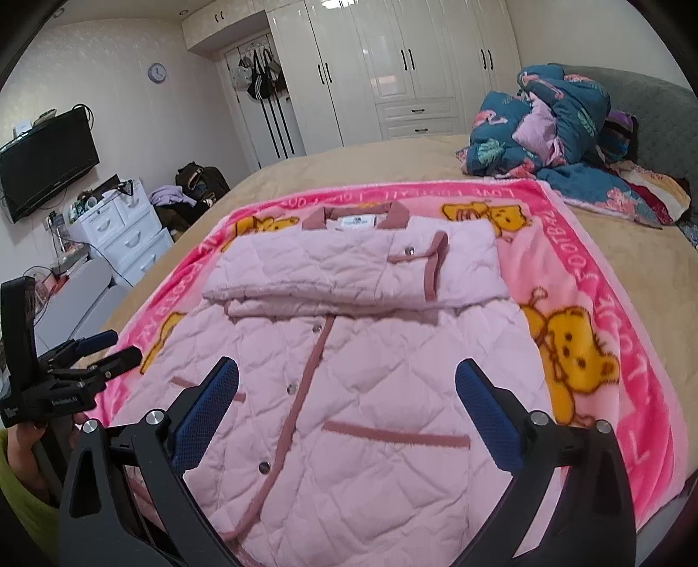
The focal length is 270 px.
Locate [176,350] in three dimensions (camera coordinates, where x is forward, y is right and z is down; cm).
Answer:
(36.7, -28.0, 10.4)

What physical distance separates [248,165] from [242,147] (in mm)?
277

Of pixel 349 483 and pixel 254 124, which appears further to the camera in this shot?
pixel 254 124

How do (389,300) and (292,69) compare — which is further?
(292,69)

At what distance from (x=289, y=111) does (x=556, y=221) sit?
3.207 m

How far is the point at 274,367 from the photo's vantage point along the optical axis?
316mm

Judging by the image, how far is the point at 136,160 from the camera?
1466mm

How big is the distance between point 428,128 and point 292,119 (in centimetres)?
164.8

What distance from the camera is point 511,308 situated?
11.77 inches

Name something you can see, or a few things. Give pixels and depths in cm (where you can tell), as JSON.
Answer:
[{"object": "television", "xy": [44, 162]}, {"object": "pale pink quilted jacket", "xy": [371, 371], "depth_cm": 28.4}, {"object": "pink cartoon-bear blanket", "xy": [611, 305]}]

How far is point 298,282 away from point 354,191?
515 millimetres

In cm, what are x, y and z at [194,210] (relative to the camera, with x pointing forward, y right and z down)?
(162.8, -108.4, -54.3)

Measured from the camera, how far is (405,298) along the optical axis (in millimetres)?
321

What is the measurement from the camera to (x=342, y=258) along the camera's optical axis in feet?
1.297

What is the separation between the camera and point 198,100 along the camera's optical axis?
207.1 cm

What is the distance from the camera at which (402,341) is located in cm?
30.9

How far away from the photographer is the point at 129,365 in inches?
6.14

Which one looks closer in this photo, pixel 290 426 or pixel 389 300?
pixel 290 426
